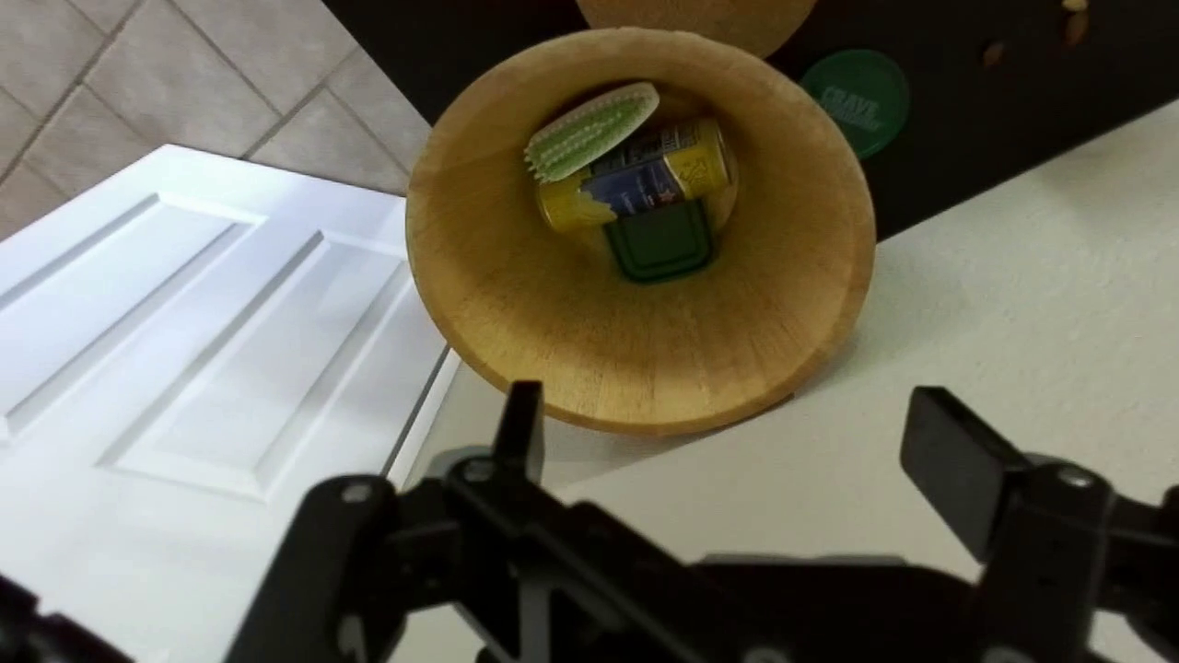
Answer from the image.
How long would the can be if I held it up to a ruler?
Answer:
Approximately 15 cm
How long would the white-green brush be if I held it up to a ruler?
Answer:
Approximately 11 cm
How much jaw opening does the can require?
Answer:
Approximately 5 cm
